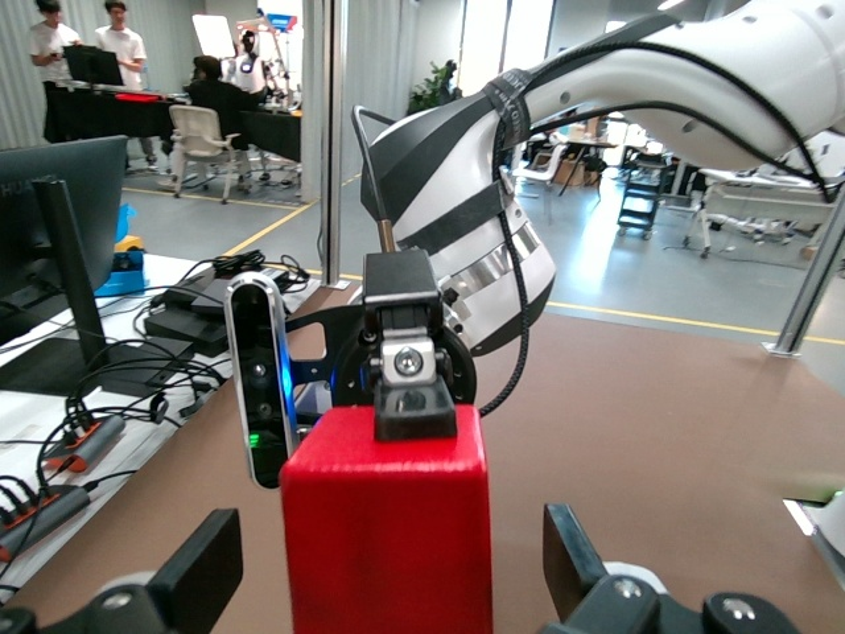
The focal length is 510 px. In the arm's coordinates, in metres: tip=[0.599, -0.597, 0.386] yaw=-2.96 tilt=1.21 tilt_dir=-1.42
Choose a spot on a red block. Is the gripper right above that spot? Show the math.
Red block: at (387, 522)
Spot straight below the gripper: (394, 516)
Error right in the picture ≈ -0.002 m
Error up in the picture ≈ -0.019 m
Picture right, in the arm's axes = (cos(yaw), sin(yaw)) = (cos(-2.96), sin(-2.96)) = (-0.984, -0.181)
Picture up, in the arm's axes = (-sin(yaw), cos(yaw)) = (0.181, -0.984)
Move = error right * picture right + error up * picture up = -0.002 * (-0.984, -0.181) + (-0.019) * (0.181, -0.984) = (-0.001, 0.019) m
New position = tip + move = (0.599, -0.597) + (-0.001, 0.019) = (0.598, -0.578) m
Distance to move = sqrt((-0.001)^2 + 0.019^2) = 0.019 m
Lined up (within 0.02 m)? 0.019 < 0.02, so yes
